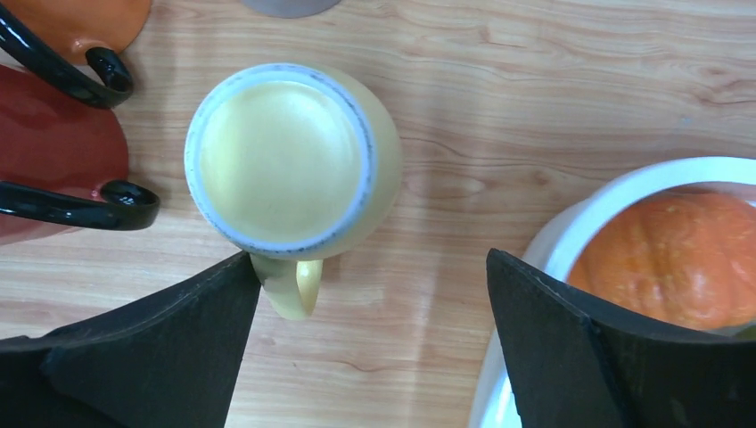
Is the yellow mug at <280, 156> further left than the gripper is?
yes

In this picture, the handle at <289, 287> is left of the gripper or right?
left

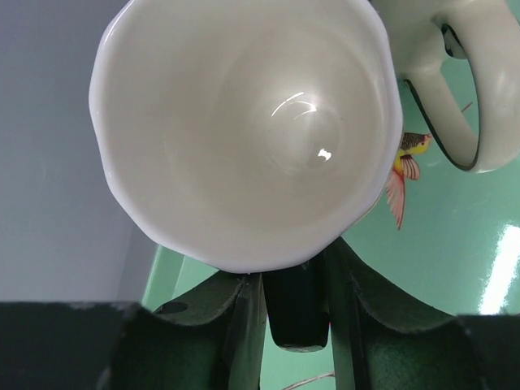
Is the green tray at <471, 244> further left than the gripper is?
no

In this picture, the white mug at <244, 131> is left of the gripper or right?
left

